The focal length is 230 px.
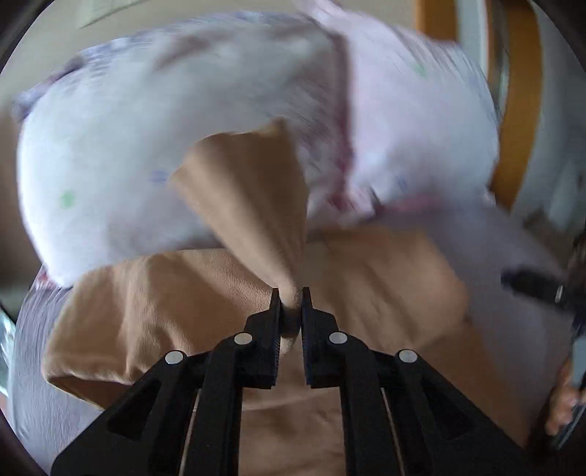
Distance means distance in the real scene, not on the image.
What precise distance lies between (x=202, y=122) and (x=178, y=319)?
7.75 inches

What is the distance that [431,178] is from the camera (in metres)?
0.35

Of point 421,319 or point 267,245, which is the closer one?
point 267,245

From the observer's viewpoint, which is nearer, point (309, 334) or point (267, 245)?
point (309, 334)

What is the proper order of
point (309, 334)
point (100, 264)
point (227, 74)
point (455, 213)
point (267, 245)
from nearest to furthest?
1. point (309, 334)
2. point (267, 245)
3. point (227, 74)
4. point (100, 264)
5. point (455, 213)

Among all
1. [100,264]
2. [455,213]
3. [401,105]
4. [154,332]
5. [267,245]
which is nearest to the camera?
[267,245]

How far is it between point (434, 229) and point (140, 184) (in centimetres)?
41.4

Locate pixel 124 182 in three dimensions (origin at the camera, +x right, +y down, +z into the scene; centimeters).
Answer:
(-18.7, -6.3, 19.7)

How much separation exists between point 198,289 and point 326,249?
0.16m

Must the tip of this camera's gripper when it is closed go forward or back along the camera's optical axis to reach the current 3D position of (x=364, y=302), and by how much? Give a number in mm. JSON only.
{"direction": "forward", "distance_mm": 87}

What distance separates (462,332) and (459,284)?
59 mm

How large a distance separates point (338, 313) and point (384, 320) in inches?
1.84

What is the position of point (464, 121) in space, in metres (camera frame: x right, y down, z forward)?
(0.311, -0.213, 0.278)

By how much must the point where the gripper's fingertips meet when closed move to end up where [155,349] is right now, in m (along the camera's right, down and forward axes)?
(-0.115, 0.057, 0.019)

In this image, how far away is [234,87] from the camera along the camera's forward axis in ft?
0.67

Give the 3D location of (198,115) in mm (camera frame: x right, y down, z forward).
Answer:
(-100, -133, 201)

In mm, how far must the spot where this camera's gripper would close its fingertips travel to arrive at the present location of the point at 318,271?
123

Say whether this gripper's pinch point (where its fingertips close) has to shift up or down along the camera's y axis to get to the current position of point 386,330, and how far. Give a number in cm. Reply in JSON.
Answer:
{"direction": "down", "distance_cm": 5.2}

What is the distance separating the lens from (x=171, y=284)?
19.5 centimetres

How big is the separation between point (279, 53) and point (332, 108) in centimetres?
11.6

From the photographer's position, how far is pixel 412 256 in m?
0.26

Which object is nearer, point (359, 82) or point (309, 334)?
point (309, 334)

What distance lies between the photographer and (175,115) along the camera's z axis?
0.19 meters

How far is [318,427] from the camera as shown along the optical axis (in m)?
0.13

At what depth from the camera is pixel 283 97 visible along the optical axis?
0.766ft

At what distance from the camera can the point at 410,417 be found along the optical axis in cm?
4.2

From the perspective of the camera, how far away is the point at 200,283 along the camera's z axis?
0.20 meters
